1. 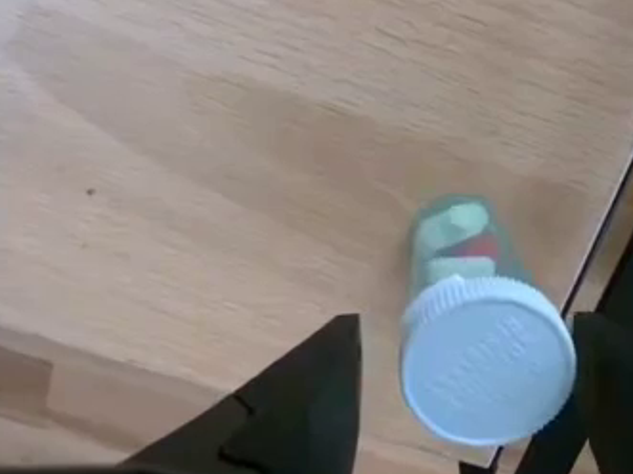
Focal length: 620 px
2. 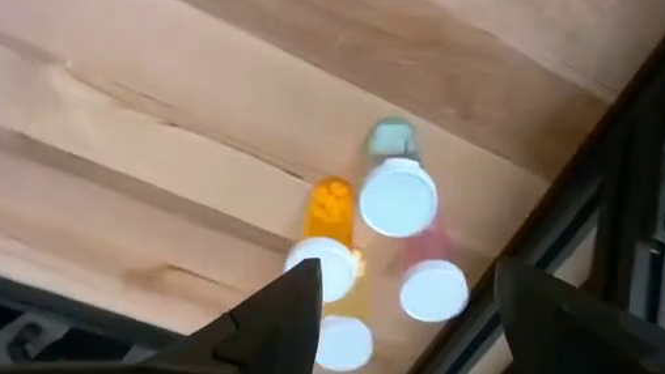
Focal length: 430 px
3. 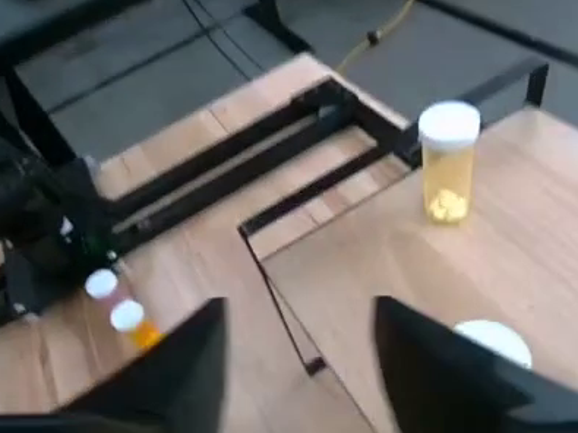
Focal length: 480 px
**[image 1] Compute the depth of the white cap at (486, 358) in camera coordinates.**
~9.0 cm

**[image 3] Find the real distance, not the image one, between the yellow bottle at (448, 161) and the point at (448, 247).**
~4.8 cm

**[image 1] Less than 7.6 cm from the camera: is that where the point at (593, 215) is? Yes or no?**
no

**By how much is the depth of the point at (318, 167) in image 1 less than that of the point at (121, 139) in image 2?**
6.5 cm

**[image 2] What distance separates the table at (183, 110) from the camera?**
~20.2 cm

